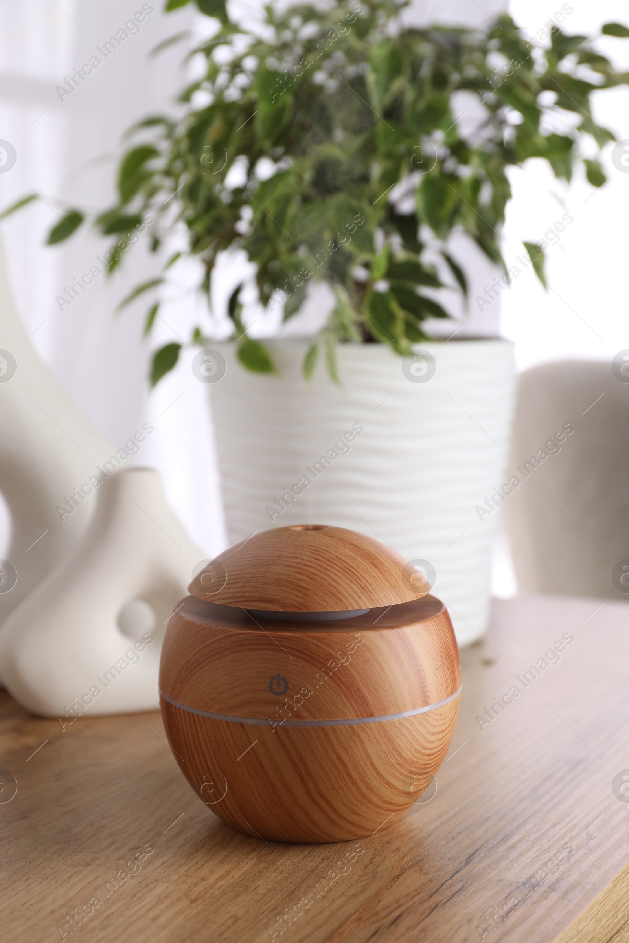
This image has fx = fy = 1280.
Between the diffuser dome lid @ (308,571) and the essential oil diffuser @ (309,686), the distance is 0.040 m.
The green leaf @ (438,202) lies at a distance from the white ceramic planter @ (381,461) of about 0.135 m.
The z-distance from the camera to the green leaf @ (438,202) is 0.642 m.
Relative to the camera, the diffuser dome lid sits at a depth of 0.448 m.
